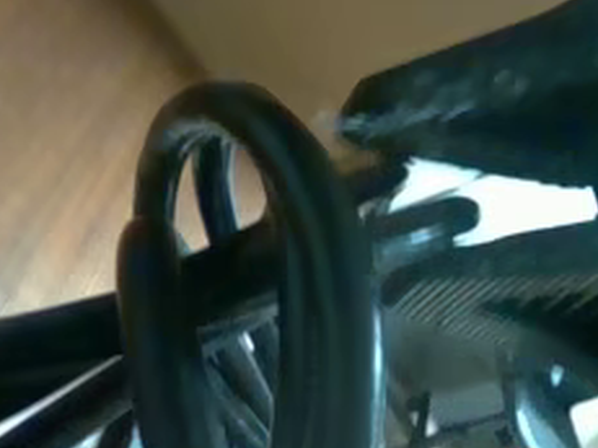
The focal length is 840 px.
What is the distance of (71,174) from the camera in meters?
0.592

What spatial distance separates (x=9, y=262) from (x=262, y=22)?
0.407m

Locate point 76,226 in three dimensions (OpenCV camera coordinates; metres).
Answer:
(-0.152, 0.002, 0.572)

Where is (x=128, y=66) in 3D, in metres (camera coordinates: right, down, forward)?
(-0.146, -0.134, 0.727)

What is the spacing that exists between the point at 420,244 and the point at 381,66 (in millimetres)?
721

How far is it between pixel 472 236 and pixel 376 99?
2.8 centimetres

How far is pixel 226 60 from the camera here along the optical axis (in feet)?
2.768

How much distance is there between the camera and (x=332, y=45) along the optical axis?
819 millimetres

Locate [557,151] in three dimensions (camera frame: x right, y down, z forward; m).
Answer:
(0.046, -0.013, 0.151)

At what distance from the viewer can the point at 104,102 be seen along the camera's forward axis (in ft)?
2.198

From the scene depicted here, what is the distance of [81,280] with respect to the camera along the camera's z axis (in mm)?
548

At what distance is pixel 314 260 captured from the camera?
0.258ft

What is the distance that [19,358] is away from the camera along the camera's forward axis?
3.79 inches

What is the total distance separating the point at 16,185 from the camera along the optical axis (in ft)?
1.769

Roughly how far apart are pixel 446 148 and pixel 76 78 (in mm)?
548

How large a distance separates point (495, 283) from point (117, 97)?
23.69 inches

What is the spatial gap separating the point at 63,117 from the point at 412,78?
0.516 meters

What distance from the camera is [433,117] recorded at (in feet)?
0.463
